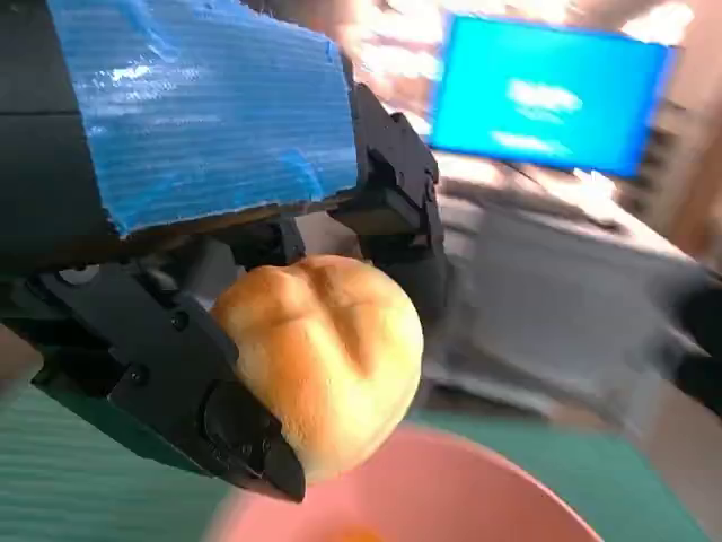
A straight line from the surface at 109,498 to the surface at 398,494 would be 19.7 centimetres long.
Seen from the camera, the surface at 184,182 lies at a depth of 6.2 centimetres.
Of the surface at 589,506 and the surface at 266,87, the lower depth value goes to the surface at 266,87.
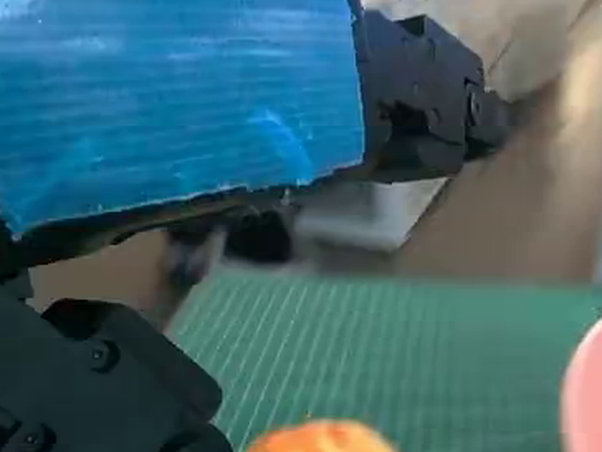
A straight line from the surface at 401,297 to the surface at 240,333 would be 10.9 centimetres long.
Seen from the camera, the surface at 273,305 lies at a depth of 43.5 centimetres.
